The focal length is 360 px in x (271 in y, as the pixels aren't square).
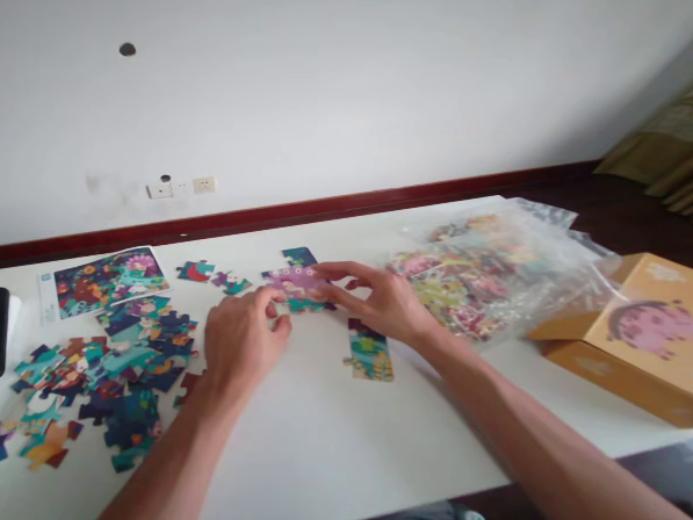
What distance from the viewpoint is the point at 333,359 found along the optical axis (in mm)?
449

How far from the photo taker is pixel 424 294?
52.8cm

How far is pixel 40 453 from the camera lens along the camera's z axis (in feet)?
0.981

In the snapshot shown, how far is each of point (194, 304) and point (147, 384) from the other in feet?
0.454

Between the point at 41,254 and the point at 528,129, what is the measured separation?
2.320 meters

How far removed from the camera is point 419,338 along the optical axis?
0.425 meters

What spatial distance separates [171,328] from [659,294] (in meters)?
0.560

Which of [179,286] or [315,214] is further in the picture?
[315,214]

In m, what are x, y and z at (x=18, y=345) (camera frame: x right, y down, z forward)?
(-0.401, 0.148, 0.359)

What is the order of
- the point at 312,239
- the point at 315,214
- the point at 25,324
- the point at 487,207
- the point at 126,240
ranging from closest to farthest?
the point at 25,324, the point at 312,239, the point at 487,207, the point at 126,240, the point at 315,214

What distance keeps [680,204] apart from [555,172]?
0.492 m

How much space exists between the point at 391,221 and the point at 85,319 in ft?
1.678

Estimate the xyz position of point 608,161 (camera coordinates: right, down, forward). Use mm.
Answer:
(1249, -676, 2310)

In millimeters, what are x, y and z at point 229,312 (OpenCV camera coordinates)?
(-128, 78, 388)

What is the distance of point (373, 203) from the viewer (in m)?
2.053

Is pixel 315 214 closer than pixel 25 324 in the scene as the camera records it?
No

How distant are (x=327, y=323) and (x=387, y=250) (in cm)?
19.0

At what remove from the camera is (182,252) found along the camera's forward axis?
1.731 ft

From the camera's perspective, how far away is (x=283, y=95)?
4.309ft

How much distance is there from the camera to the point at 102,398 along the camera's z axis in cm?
34.7

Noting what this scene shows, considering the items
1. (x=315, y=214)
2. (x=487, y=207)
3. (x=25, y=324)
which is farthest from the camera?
(x=315, y=214)

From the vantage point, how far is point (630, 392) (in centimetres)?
47.8
